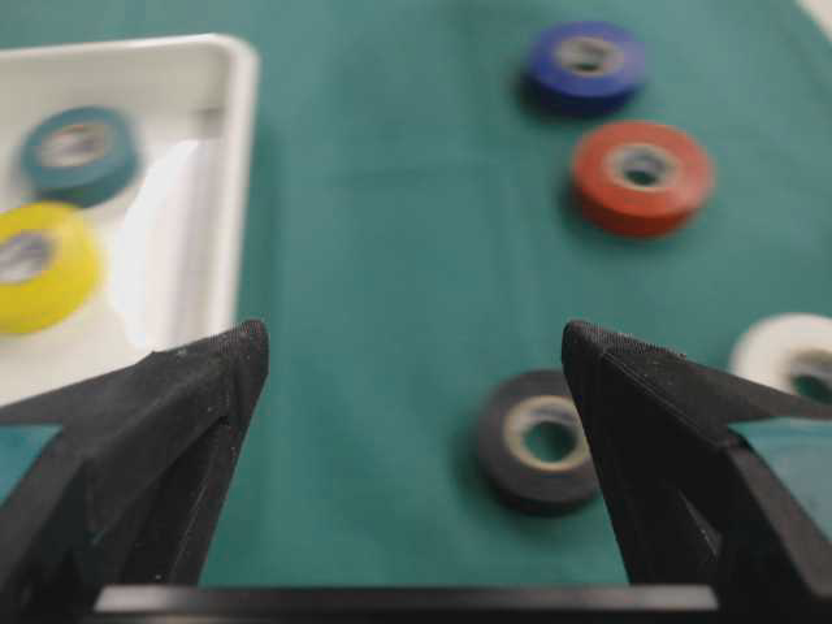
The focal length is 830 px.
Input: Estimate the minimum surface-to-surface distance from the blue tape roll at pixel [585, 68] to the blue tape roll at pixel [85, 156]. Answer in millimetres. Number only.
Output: 247
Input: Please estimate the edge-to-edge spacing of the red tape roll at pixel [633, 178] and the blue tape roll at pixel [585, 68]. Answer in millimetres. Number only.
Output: 27
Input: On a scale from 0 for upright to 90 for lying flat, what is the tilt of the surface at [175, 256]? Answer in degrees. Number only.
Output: 89
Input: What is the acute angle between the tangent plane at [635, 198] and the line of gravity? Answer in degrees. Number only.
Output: 88
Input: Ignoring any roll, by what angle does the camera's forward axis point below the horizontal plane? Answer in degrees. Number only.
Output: 55
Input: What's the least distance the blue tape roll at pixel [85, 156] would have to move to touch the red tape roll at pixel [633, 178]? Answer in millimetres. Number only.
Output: 259
